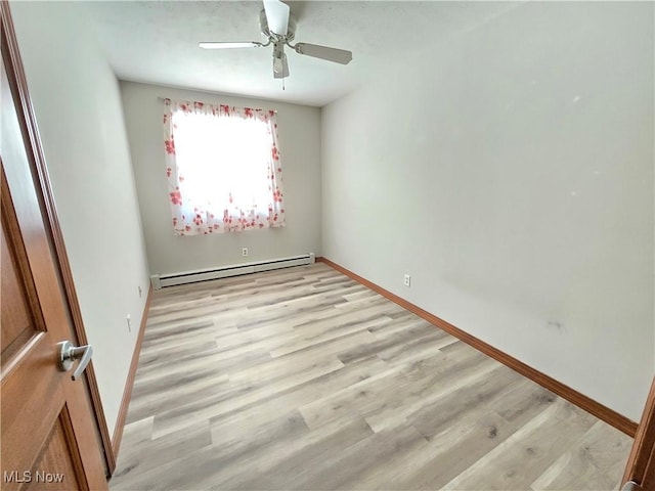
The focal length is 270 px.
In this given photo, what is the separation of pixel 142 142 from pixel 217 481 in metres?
3.14

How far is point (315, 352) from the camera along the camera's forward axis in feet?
6.71

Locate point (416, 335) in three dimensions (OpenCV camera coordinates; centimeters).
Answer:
(74, 75, 228)

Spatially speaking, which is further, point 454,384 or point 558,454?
point 454,384

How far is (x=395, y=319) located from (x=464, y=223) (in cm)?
105

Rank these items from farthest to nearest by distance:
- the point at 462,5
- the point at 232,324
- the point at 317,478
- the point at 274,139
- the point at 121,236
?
the point at 274,139 → the point at 232,324 → the point at 121,236 → the point at 462,5 → the point at 317,478

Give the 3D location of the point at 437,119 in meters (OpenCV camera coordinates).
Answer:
(0.88, -1.01, 2.17)

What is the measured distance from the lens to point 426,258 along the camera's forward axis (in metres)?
2.45

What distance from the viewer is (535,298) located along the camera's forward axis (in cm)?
171

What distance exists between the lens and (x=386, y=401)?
5.26 ft

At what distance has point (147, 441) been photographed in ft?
4.43

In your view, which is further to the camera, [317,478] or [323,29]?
[323,29]

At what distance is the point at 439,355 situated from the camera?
2.01 meters

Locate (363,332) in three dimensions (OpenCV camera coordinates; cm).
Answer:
(31, 74, 230)

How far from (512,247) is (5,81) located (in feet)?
7.54

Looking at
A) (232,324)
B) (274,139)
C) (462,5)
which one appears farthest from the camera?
(274,139)

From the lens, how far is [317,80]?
8.96 ft

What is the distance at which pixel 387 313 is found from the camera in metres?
2.63

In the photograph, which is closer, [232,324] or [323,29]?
[323,29]

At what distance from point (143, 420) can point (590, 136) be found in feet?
9.15

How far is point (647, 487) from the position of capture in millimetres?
546

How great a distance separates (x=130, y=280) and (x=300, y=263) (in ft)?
7.34

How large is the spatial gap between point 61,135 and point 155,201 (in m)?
2.15
